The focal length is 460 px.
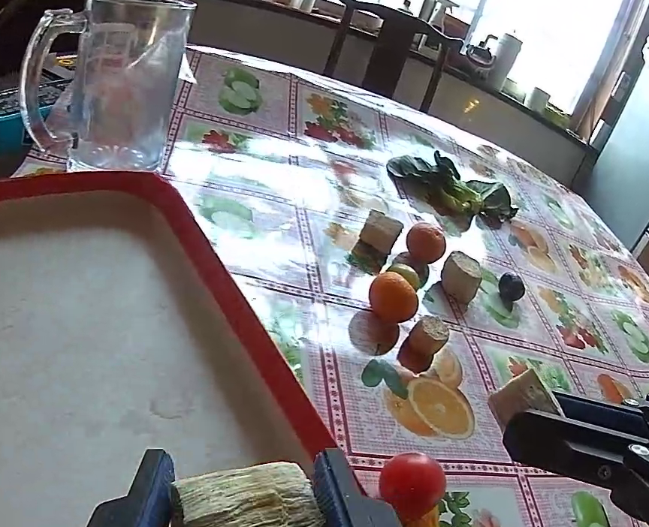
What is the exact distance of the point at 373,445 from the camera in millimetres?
226

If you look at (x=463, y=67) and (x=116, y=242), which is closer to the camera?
(x=116, y=242)

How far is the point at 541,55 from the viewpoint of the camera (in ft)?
5.609

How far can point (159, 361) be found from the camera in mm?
214

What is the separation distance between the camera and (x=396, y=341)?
0.990 ft

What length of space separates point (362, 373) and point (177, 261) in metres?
0.131

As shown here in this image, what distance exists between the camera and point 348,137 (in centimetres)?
54.1

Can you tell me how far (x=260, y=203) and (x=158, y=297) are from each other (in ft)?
0.507

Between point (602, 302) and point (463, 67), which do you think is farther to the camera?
point (463, 67)

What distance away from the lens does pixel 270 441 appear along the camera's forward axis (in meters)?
0.201

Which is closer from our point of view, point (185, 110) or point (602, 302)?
point (185, 110)

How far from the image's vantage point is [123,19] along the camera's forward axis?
257 millimetres

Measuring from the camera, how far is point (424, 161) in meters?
0.567

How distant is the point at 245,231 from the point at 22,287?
16.7cm

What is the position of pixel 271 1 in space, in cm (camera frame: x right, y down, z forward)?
(-14.9, -98.4, 151.8)

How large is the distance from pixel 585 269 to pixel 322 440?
0.545 m

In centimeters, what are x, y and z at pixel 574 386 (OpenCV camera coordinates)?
(22.3, 9.5, 35.4)

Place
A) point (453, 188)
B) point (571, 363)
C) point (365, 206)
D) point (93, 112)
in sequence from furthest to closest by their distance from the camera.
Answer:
point (453, 188) > point (365, 206) > point (571, 363) > point (93, 112)

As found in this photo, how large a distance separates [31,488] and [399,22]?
5.490ft

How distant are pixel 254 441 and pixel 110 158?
23.6cm

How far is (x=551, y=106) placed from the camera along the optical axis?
1.773 metres

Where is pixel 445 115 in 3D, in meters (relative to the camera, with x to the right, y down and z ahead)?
(0.487, -0.588, 1.717)

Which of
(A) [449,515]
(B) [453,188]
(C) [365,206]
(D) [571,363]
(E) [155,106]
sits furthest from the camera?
(B) [453,188]
